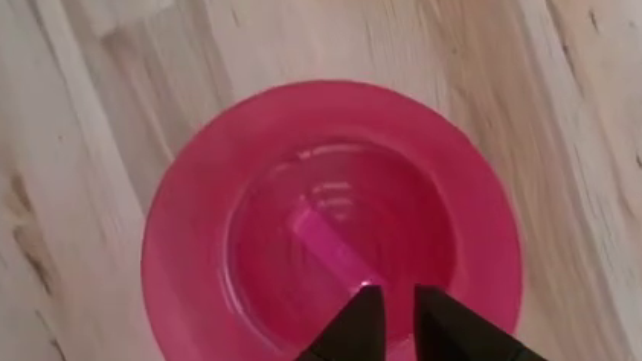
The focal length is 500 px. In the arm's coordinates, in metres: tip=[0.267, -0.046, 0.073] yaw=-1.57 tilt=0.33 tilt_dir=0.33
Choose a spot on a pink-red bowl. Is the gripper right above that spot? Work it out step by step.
Pink-red bowl: pixel (319, 250)
Where the gripper would land: (414, 254)
Error right in the picture ≈ -0.038 m
Error up in the picture ≈ 0.001 m
Picture right, in the arm's axes = (cos(yaw), sin(yaw)) = (cos(-1.57), sin(-1.57)) = (0.001, -1.000)
Picture up, in the arm's axes = (-sin(yaw), cos(yaw)) = (1.000, 0.001)
Move = error right × picture right + error up × picture up = -0.038 × (0.001, -1.000) + 0.001 × (1.000, 0.001) = (0.001, 0.038) m
New position = tip + move = (0.267, -0.046) + (0.001, 0.038) = (0.268, -0.008) m
Distance to move = √(0.001² + 0.038²) = 0.038 m
Lined up (within 0.02 m)? 0.038 ≥ 0.02, so no
